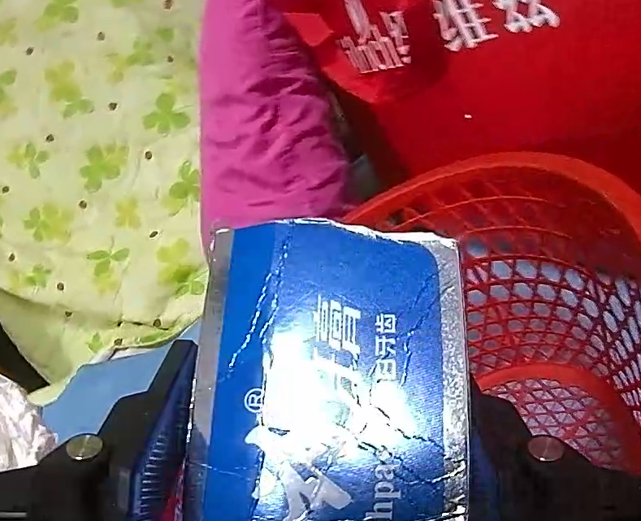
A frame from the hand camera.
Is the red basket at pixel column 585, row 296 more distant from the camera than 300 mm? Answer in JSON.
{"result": false}
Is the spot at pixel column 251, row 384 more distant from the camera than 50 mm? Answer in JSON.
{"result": true}
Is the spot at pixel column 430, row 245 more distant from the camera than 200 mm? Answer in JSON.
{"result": false}
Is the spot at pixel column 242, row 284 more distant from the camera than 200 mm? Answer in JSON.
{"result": false}
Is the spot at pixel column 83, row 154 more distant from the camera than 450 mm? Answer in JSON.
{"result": true}
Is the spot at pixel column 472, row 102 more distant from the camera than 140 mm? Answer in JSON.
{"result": true}
